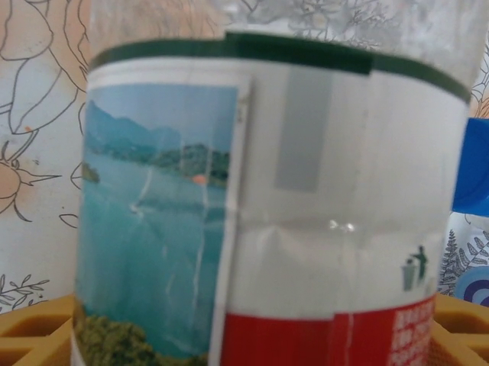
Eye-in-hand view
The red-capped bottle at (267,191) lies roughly 6 centimetres from the fingertips.
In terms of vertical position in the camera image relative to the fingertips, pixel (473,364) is further down.
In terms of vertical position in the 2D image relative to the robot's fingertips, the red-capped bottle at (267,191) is further up.
